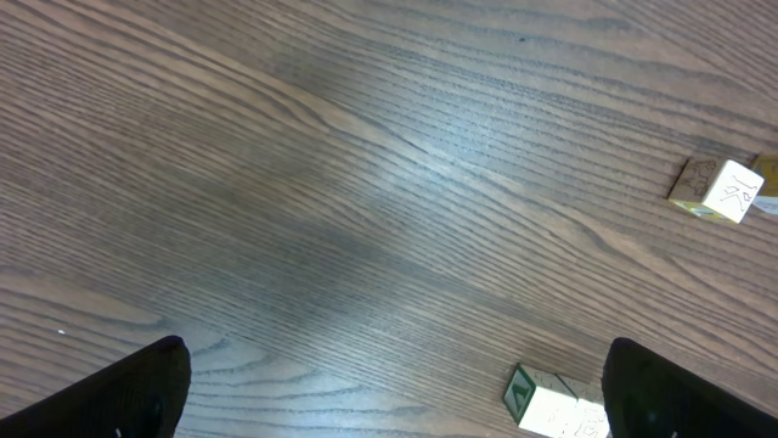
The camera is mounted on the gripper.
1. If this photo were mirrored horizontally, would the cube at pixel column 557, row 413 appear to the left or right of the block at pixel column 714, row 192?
right
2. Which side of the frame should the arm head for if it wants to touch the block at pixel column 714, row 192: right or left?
right
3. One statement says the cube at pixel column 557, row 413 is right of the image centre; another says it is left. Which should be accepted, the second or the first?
the first
